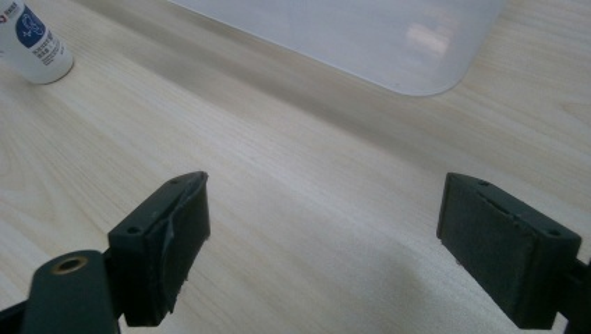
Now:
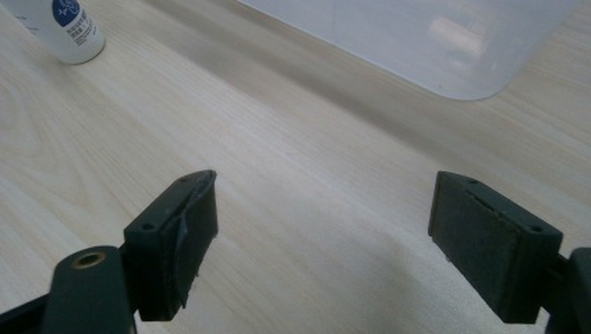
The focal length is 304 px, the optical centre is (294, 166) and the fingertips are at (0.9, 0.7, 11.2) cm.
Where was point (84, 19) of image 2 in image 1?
[51, 39]
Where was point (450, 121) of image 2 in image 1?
[409, 117]
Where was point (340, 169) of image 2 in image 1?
[302, 169]
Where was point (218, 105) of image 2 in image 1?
[184, 115]
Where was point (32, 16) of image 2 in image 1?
out of view
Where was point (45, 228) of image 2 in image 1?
[10, 246]
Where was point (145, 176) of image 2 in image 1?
[112, 187]
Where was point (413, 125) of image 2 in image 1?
[373, 124]
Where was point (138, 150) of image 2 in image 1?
[106, 164]
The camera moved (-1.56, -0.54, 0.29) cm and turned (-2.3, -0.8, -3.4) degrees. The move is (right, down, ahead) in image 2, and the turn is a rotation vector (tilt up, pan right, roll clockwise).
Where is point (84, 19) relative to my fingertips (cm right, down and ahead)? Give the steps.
Match in image 1: (51, 39)
Lens distortion: small
With the camera's turn undone = (51, 39) rotated by (2.3, 0.8, 3.4) degrees = (62, 12)
Shift in x = 62 - 84 = -22 px
Pixels from centre = 62 - 294 = -232 px
Depth = (focal length · move right - pixels from centre · move ahead) / shift = (304 · (-1.56) - (-232) · 0.29) / (-22) = (-474.24 - (-67.28)) / (-22) = -406.96 / (-22) = 18.5 cm
Right of the camera ≈ -12.9 cm
Down from the camera ≈ -9.1 cm
From the fingertips = (right, down, depth) - fingertips = (-12.9, -9.1, 18.5) - (0.9, 0.7, 11.2) = (-13.8, -9.8, 7.3) cm
Between the fingers? no
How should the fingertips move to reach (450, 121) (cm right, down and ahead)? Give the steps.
Match in image 1: (409, 117)
Lens distortion: small
With the camera's turn undone = (409, 117) rotated by (2.3, 0.8, 3.4) degrees = (418, 111)
Shift in x = 418 - 450 = -32 px
Pixels from centre = 418 - 294 = 124 px
Depth = (focal length · move right - pixels from centre · move ahead) / shift = (304 · (-1.56) - 124 · 0.29) / (-32) = (-474.24 - 35.96) / (-32) = -510.2 / (-32) = 15.9 cm
Right of the camera = (x - centre x) · depth / focal length = (450 - 294) · 15.9 / 304 = 8.2 cm
Down from the camera = (y - centre y) · depth / focal length = (121 - 166) · 15.9 / 304 = -2.4 cm
From the fingertips = (right, down, depth) - fingertips = (8.2, -2.4, 15.9) - (0.9, 0.7, 11.2) = (7.3, -3.1, 4.7) cm
Between the fingers? no
